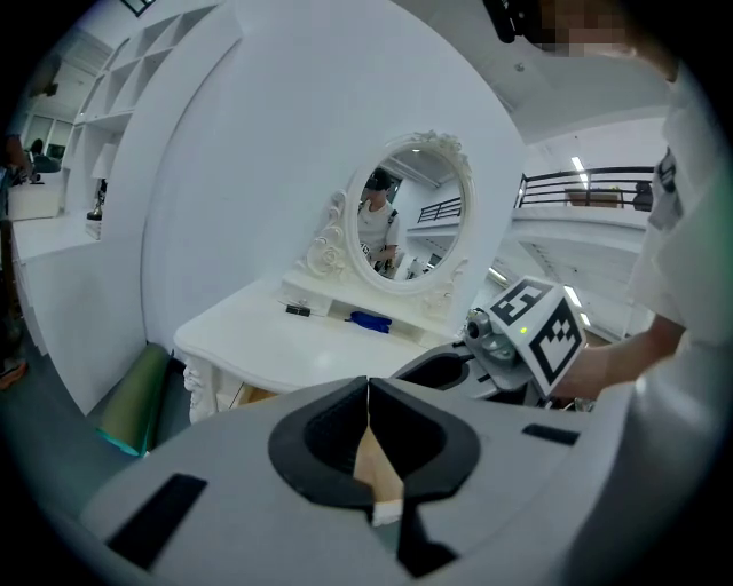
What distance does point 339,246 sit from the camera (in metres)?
0.621

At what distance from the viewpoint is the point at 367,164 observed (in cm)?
55.2

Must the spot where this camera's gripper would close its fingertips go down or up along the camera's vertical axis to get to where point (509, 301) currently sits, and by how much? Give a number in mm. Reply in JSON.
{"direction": "up", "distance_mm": 45}

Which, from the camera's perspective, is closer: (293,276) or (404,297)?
(293,276)

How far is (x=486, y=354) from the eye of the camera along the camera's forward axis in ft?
0.442

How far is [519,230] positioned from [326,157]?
3514 mm

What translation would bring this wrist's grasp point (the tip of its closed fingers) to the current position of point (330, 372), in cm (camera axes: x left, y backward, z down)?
(8.5, -23.6, 11.7)

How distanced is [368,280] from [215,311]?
1.665ft

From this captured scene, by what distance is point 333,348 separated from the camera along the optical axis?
43.7 cm

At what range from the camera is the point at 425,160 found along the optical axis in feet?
2.034

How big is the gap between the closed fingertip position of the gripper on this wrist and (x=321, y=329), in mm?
421

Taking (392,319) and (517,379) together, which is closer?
(517,379)

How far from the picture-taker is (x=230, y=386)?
30.7 centimetres

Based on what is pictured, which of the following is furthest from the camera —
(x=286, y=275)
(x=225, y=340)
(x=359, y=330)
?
(x=359, y=330)

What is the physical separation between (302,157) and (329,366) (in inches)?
28.27

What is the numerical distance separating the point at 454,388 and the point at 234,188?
868 mm

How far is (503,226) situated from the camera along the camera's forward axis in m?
0.744

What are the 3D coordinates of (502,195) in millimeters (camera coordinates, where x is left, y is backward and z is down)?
(-702, -684, -509)

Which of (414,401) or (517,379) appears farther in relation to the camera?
(517,379)

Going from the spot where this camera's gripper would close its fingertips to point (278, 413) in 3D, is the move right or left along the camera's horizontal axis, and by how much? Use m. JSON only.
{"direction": "left", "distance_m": 0.043}

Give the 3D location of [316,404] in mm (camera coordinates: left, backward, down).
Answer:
(22, -67, 49)

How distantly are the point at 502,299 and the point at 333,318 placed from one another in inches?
20.78

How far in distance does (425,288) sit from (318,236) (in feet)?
1.608

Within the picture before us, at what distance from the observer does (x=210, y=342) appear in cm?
25.8

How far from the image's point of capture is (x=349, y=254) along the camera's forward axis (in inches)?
24.85

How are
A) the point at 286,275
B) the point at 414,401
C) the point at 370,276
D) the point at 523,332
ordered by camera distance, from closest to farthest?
1. the point at 414,401
2. the point at 523,332
3. the point at 286,275
4. the point at 370,276

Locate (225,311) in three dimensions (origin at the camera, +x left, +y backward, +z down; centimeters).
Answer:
(35.4, -36.1, 4.7)
